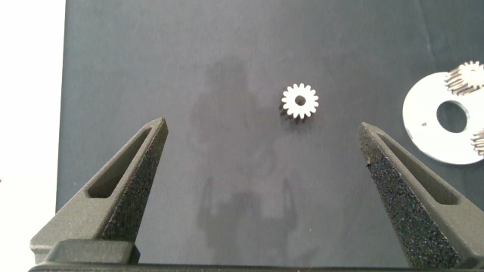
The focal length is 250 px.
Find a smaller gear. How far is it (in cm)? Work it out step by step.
Location: (464, 79)
Endpoints: (464, 63), (464, 94)
Span in pixels = 94 − 63 = 31 px
True span ≈ 4.5 cm
Distance = focal length × true span / span in pixels = 250 × 4.5 / 31 = 36.3 cm
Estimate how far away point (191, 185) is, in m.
0.35
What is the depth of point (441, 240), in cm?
7.0
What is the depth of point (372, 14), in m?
0.40
